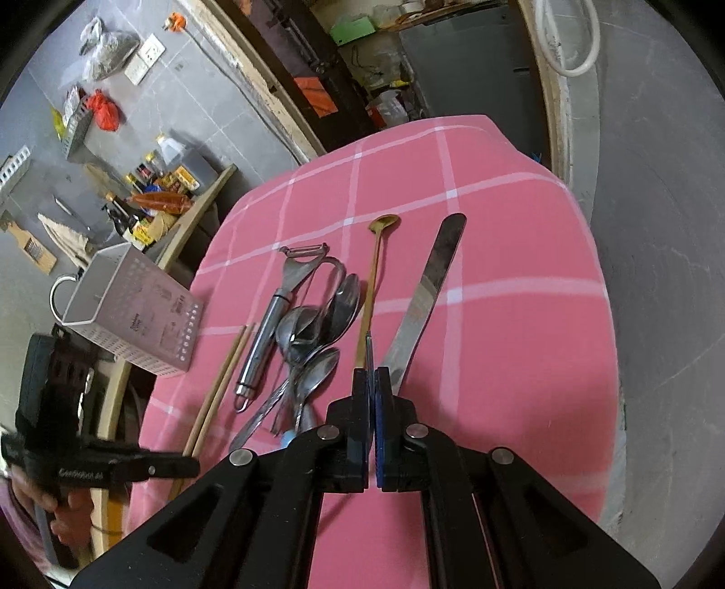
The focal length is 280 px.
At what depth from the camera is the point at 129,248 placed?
0.759 feet

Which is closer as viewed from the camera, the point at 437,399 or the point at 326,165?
the point at 437,399

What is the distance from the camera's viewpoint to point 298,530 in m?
0.043

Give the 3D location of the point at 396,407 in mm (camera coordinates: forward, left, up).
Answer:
(95, -11, -37)

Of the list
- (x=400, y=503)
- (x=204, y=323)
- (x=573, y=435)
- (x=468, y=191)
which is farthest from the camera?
(x=204, y=323)

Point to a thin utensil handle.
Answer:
[369, 358]

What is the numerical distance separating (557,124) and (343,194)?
0.688 meters

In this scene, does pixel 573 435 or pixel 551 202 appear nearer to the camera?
pixel 573 435

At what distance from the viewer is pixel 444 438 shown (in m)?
0.074

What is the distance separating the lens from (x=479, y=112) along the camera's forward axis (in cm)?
80.3

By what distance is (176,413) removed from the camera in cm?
24.4

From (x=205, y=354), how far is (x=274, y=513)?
277 mm

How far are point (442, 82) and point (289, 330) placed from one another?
1.018 meters

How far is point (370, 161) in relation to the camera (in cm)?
28.4

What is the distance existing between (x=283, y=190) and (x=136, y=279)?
0.225m

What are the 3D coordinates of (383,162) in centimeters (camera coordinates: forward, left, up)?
(27.2, -2.1, 15.3)

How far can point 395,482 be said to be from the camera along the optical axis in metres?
0.067

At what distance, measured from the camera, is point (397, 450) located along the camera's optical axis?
0.243ft
